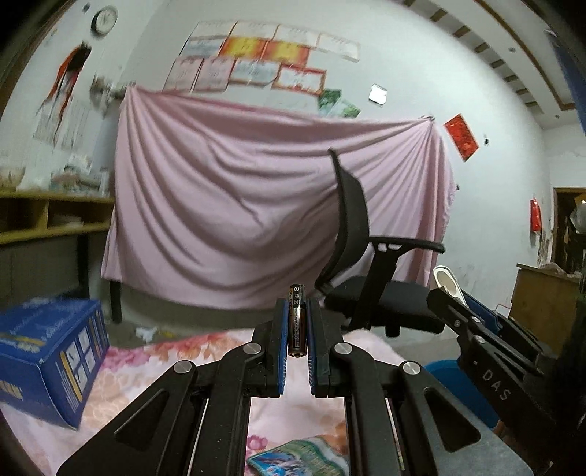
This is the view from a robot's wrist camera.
[request] How far apart, point to point, are pixel x=401, y=165 and the dark cylindrical battery at x=296, y=318?
Options: 77.6 centimeters | 130.2 centimeters | 218.4 centimeters
[reply] 130.2 centimeters
[request] Tell which is farther away: the dark cylindrical battery at x=296, y=318 or pixel x=262, y=313.
Options: pixel x=262, y=313 | the dark cylindrical battery at x=296, y=318
[reply] pixel x=262, y=313
[request] please estimate depth for pixel x=245, y=183
Options: 99.1 centimeters | 162.5 centimeters
[reply] 99.1 centimeters
[request] Compute the depth of pixel x=140, y=251 in camera coordinates.
Options: 16.6 centimeters | 50.9 centimeters | 29.0 centimeters | 89.2 centimeters
[reply] 89.2 centimeters
[request] What's the z-distance of pixel x=454, y=132 from the camera?
Options: 328.8 centimeters | 199.5 centimeters | 121.1 centimeters | 73.5 centimeters
[reply] 121.1 centimeters
[request] Hey, which is nearer the camera, pixel x=401, y=165 or pixel x=276, y=386?
Options: pixel x=401, y=165 | pixel x=276, y=386
[reply] pixel x=276, y=386
